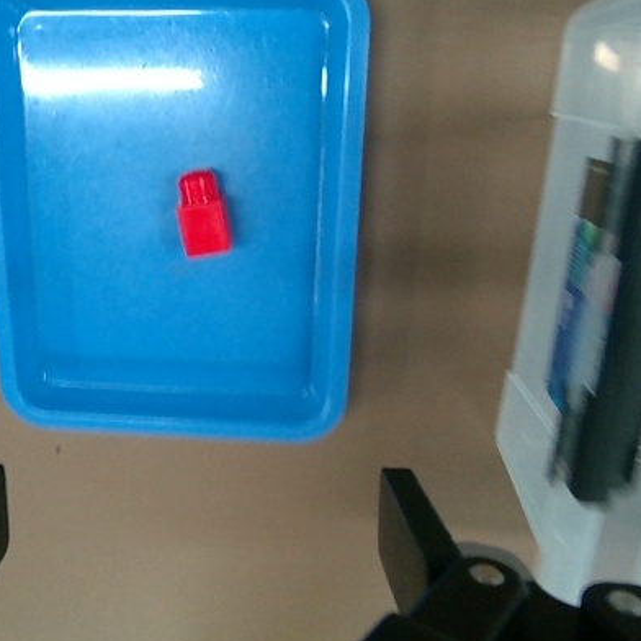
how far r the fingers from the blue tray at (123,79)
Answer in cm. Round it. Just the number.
35

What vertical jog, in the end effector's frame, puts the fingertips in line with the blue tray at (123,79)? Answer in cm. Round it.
17 up

